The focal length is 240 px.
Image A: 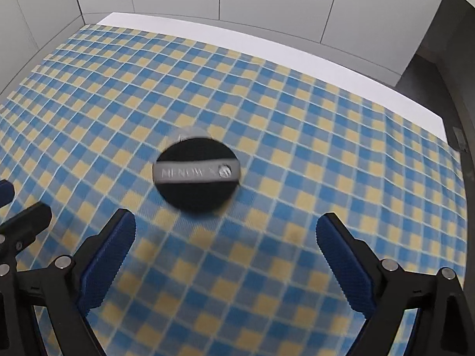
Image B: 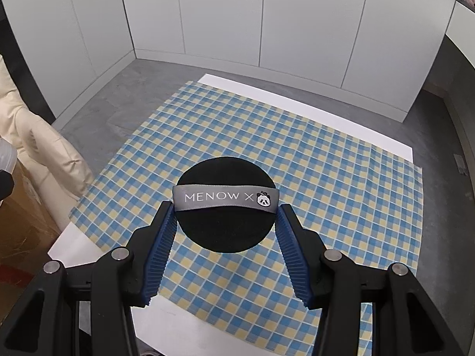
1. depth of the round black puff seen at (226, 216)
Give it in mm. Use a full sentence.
The range from the camera to the round black puff seen at (226, 216) is 110 millimeters.
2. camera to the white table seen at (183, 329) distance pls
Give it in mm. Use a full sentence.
The distance from the camera to the white table seen at (183, 329) comes out to 244 millimeters.
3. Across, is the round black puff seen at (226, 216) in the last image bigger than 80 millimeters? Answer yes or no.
No
